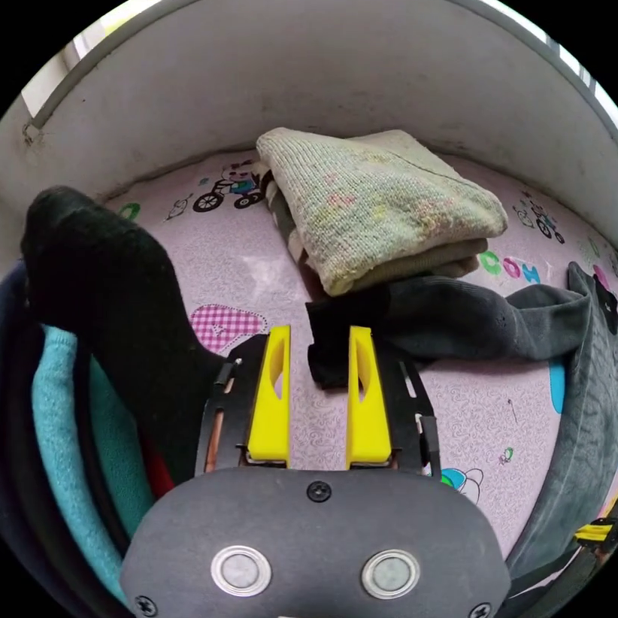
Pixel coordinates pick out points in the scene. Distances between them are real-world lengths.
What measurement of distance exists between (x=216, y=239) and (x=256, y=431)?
0.32 meters

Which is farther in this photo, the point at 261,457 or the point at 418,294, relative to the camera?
the point at 418,294

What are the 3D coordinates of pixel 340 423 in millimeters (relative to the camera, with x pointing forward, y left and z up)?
(205, -35, -123)

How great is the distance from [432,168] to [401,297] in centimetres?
16.1

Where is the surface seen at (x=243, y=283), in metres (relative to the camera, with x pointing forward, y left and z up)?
(0.276, 0.087, 0.036)

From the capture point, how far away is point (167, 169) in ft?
1.45

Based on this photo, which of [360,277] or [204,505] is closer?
[204,505]

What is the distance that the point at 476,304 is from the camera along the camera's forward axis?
0.17 meters

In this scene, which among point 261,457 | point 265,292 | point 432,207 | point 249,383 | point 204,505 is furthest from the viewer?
point 265,292

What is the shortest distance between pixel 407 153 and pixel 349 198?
139mm

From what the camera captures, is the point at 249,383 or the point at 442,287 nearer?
the point at 249,383

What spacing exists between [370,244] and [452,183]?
0.454 ft

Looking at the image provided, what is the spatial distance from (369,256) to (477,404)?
0.782ft

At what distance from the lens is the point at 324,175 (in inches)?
7.01

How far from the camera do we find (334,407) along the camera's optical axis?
21.3 centimetres

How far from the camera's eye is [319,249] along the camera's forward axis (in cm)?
17.2

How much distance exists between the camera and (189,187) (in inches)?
15.74

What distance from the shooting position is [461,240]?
6.77 inches

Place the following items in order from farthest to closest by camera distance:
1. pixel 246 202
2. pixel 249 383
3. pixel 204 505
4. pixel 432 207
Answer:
1. pixel 246 202
2. pixel 432 207
3. pixel 249 383
4. pixel 204 505

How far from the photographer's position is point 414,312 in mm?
186

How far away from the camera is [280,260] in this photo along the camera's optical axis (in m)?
0.29

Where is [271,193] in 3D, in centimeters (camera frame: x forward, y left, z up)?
(28.9, 5.6, 17.2)

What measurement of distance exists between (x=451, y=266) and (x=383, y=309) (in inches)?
3.99
